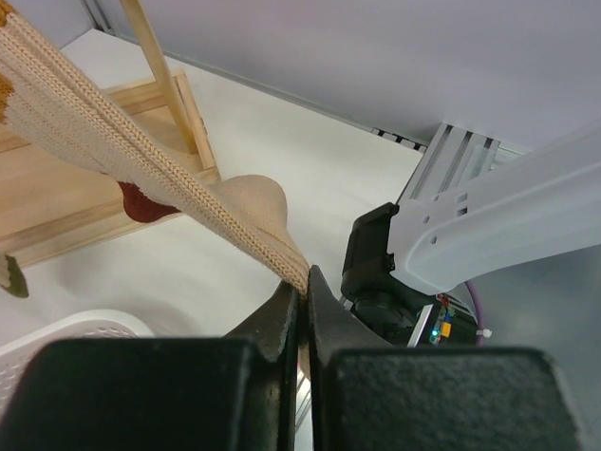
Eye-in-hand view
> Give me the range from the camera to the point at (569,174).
about 184 mm
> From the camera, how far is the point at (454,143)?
about 535 mm
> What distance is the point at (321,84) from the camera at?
about 613 mm
